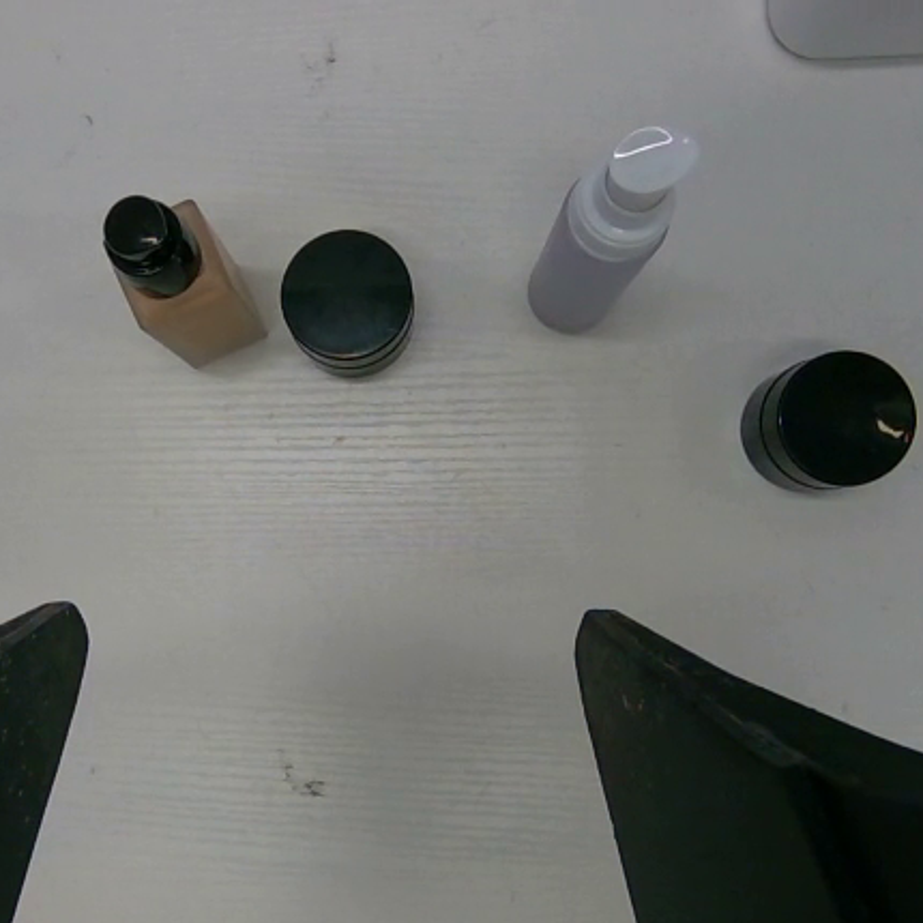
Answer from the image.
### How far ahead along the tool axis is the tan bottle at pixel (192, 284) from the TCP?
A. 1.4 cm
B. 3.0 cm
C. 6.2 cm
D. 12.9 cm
D

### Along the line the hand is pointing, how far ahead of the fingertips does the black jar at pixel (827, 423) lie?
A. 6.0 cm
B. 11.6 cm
B

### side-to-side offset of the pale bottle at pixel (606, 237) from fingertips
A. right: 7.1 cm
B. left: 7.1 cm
A

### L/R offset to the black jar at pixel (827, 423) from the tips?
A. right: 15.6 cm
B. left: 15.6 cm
A

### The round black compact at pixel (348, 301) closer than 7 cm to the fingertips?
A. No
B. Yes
A

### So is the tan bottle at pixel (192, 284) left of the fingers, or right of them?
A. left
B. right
A

